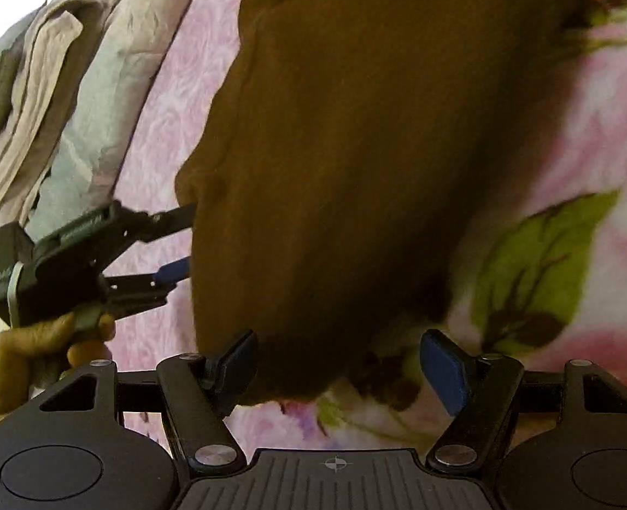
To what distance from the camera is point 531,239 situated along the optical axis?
146 millimetres

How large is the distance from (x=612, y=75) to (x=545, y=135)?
41 mm

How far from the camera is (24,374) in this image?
0.21 meters

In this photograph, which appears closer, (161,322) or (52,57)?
(161,322)

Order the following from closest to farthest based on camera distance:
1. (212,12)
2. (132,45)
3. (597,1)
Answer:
(597,1) < (212,12) < (132,45)

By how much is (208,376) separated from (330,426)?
0.527ft

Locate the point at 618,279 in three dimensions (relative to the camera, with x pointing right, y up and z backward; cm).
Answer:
(11.0, -1.0, -11.6)

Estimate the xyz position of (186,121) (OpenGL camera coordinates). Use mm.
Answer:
(-164, 168, -477)

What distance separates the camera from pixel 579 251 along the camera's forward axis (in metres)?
0.13

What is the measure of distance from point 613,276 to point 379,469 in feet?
0.39

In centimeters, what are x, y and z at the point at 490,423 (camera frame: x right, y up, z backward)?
(3.2, -3.2, -6.6)

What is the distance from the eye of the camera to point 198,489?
5.1cm

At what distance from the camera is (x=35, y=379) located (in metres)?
0.22

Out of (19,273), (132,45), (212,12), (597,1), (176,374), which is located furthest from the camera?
(132,45)

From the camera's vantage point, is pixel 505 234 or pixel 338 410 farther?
pixel 338 410

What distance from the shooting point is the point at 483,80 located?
134mm

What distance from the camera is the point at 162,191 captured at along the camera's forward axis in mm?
520

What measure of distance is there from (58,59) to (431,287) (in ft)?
2.71

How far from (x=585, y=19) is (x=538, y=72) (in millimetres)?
36

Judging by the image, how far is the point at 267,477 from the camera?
5.5 centimetres

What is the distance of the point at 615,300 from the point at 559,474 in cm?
10.0

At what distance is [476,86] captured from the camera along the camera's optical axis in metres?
0.14

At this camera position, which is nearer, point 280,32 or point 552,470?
point 552,470
